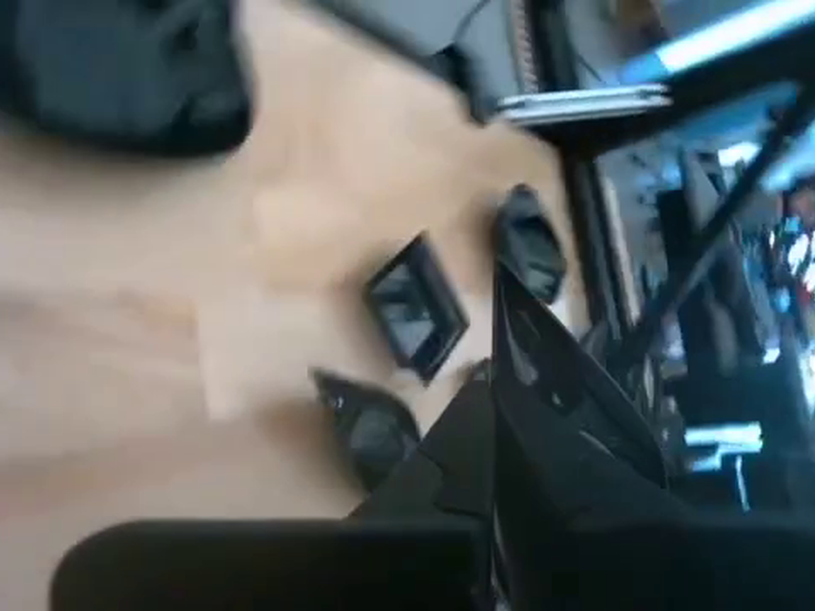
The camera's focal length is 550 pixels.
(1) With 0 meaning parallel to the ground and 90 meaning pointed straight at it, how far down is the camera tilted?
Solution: Approximately 37 deg
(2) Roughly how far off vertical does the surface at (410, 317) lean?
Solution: Approximately 82 deg
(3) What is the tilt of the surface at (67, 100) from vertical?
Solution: Approximately 77 deg
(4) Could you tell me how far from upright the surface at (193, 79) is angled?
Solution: Approximately 73 deg
